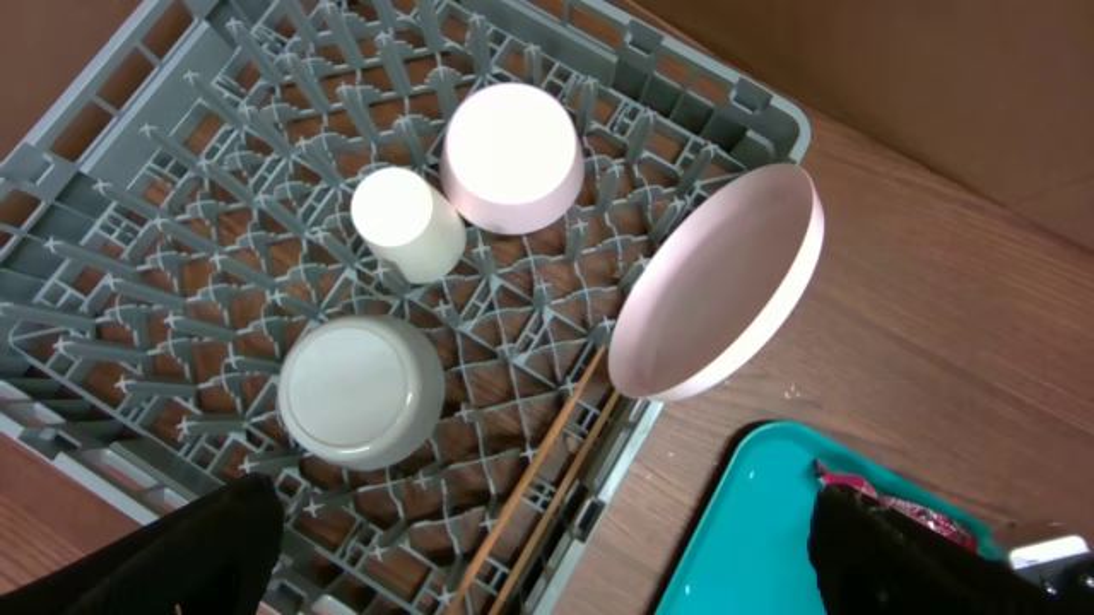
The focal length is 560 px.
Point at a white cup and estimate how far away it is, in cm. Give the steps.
Position in the image: (363, 373)
Edges: (277, 392), (443, 392)
Size in pixels = 443 − 277 = 166 px
True size ≈ 11.2 cm
Distance from the camera = focal length × true size / size in pixels = 560 × 11.2 / 166 = 37.8 cm
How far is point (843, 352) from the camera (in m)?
0.490
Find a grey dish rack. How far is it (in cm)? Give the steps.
Position in the image: (183, 253)
Edges: (109, 41), (565, 399)
Size in pixels = √((565 − 109)² + (399 − 41)²) = 580 px
True size ≈ 44.9 cm
Distance from the camera = focal length × true size / size in pixels = 560 × 44.9 / 580 = 43.4 cm
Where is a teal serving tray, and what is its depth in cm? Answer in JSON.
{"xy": [742, 573], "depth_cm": 45.2}
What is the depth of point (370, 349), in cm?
38.0
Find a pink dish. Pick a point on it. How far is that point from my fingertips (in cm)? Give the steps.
Where the fingertips would meet: pixel (543, 505), depth ≈ 9.5 cm
Pink dish: pixel (711, 299), depth ≈ 38.7 cm
Ahead = object depth − fingertip depth = 38.7 − 9.5 = 29.2 cm
Right of the fingertips ≈ 11.4 cm
Down from the fingertips ≈ -4.0 cm
Straight-line distance = √(ahead² + right² + down²) = √(29.2² + 11.4² + (-4.0)²) = 31.6 cm
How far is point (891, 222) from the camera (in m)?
0.514
